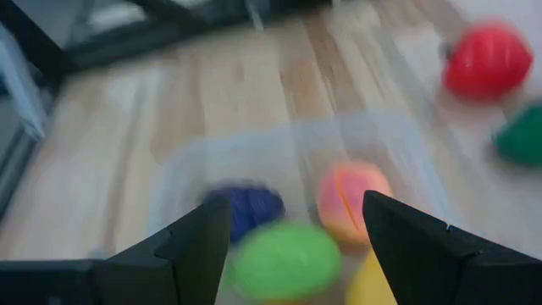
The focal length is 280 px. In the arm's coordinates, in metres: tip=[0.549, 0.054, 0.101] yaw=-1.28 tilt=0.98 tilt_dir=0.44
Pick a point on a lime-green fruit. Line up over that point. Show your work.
Lime-green fruit: pixel (286, 263)
Spot straight below the gripper: (313, 246)
Gap right in the picture ≈ -0.016 m
Gap up in the picture ≈ -0.010 m
Picture right, in the arm's axes = (cos(yaw), sin(yaw)) = (cos(-1.28), sin(-1.28)) = (0.287, -0.958)
Picture up, in the arm's axes = (-sin(yaw), cos(yaw)) = (0.958, 0.287)
Move = gap right × picture right + gap up × picture up = -0.016 × (0.287, -0.958) + (-0.010) × (0.958, 0.287) = (-0.014, 0.012) m
New position = tip + move = (0.549, 0.054) + (-0.014, 0.012) = (0.535, 0.066) m
Length of the move = √((-0.014)² + 0.012²) = 0.018 m
Lined up to begin with (within 0.02 m)? 0.018 < 0.02, so yes
